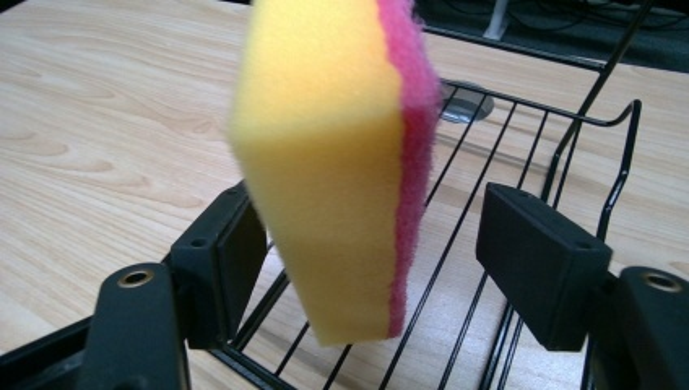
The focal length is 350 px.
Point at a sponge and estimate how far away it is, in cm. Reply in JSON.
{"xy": [333, 117], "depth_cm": 4.7}
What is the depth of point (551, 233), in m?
0.076
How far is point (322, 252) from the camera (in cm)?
7.1
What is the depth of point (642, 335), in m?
0.055
